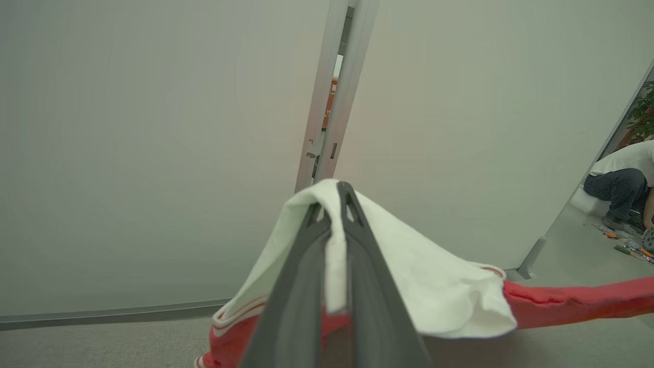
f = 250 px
Of the point at (82, 335) and the point at (563, 159), which one is farther from the camera?
Answer:
the point at (563, 159)
Of the point at (525, 37) and the point at (604, 104), which one is farther from the camera?
Answer:
the point at (604, 104)
Please give distance of the point at (369, 132) from the point at (387, 119).
Answer:
4.5 centimeters
